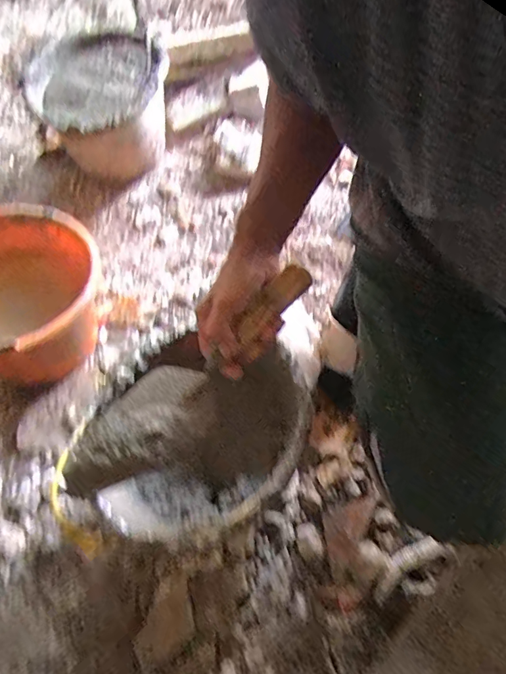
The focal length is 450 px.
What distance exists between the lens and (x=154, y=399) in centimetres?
45.3

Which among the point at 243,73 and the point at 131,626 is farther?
the point at 243,73

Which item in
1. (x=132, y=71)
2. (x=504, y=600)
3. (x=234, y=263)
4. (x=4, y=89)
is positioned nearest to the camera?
(x=234, y=263)

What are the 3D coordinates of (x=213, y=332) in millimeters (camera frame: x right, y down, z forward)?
(-37, -4, 416)

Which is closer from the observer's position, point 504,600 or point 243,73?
point 504,600

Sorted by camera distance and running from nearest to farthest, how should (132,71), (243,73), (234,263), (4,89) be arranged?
(234,263), (132,71), (243,73), (4,89)

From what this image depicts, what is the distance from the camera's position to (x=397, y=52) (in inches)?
13.20

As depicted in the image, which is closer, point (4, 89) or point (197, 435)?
point (197, 435)

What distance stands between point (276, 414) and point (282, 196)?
31.7 cm

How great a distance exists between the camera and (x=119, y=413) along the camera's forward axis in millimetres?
439

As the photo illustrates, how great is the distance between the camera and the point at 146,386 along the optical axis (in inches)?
18.20

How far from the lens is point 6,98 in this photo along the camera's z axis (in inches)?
43.27

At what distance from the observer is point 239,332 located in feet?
1.41

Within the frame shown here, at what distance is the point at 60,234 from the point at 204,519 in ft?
1.62

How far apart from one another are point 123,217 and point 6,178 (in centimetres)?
31.6

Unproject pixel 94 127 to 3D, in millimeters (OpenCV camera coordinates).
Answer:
(-280, -370, 801)

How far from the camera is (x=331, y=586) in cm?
65.1

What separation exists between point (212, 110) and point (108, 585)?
0.95m

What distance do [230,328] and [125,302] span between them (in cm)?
48.9

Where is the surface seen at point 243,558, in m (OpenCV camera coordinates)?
(-0.014, 0.324, 0.662)

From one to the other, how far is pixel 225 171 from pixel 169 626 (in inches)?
31.66

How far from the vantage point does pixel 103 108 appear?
2.703ft

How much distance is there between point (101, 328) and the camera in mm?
818
